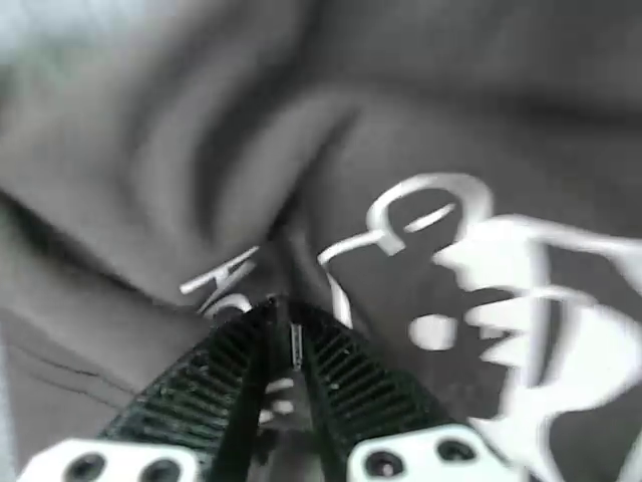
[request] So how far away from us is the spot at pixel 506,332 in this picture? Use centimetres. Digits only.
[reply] 13.4
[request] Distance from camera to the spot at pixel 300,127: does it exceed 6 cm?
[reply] yep
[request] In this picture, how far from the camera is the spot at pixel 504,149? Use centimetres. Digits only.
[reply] 12.1
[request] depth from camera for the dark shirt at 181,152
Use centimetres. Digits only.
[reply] 12.0
